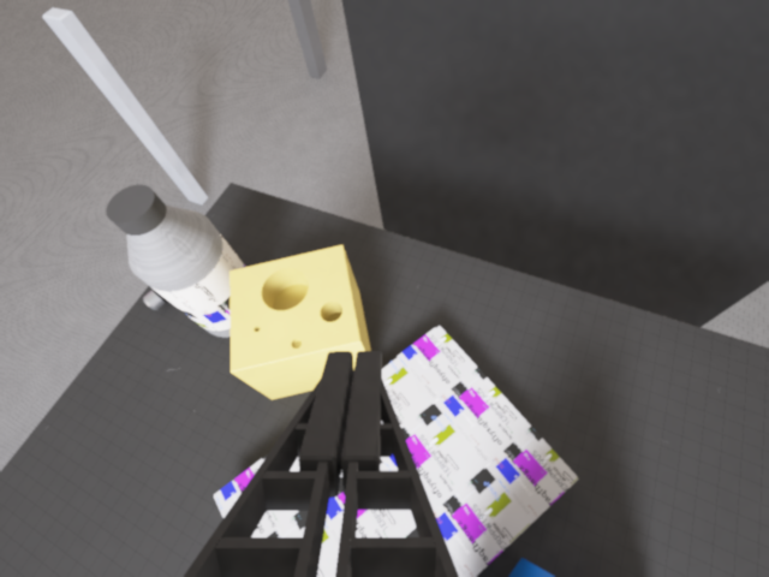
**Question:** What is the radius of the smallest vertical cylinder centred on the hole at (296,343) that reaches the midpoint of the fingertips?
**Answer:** About 8.6 cm.

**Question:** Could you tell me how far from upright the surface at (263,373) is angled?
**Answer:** About 0 degrees.

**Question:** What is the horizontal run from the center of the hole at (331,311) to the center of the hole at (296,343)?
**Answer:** About 3.1 cm.

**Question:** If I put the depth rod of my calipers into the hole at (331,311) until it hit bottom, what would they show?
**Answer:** About 1.8 cm.

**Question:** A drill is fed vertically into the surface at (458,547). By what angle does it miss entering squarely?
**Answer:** About 0 degrees.

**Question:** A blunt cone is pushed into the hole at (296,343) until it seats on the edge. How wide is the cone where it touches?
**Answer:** About 0.7 cm.

